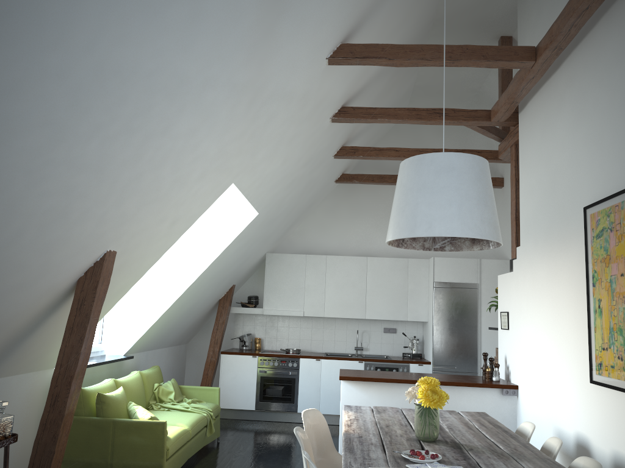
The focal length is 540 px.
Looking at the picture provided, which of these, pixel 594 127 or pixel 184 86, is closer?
pixel 184 86

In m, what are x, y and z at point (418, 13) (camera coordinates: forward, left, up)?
(5.33, -1.04, 2.18)

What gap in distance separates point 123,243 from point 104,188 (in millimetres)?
824

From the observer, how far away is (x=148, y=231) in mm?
3980

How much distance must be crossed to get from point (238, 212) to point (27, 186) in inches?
142

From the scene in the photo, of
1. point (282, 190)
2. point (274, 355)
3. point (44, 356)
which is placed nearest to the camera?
point (44, 356)

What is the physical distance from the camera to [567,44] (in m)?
3.88

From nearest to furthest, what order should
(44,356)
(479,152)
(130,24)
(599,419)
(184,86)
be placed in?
(130,24), (184,86), (599,419), (44,356), (479,152)

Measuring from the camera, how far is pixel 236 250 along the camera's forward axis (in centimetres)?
653

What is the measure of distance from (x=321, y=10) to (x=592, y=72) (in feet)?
6.31

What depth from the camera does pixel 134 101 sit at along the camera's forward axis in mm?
2677

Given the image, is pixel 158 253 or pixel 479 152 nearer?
pixel 158 253

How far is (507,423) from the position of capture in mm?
5085

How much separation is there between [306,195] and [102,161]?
4.63 metres

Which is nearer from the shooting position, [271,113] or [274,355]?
[271,113]

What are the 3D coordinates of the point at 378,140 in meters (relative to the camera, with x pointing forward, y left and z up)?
(8.57, -1.04, 1.48)

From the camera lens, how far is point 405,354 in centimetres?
793

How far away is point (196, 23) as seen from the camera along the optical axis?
261 cm

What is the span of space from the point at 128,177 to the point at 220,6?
1127mm

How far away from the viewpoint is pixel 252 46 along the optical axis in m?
3.21

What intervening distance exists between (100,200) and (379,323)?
5.82m

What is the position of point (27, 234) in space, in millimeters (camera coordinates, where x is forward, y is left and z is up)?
(2785, 1468, -5)

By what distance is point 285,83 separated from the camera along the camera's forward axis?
4.01m
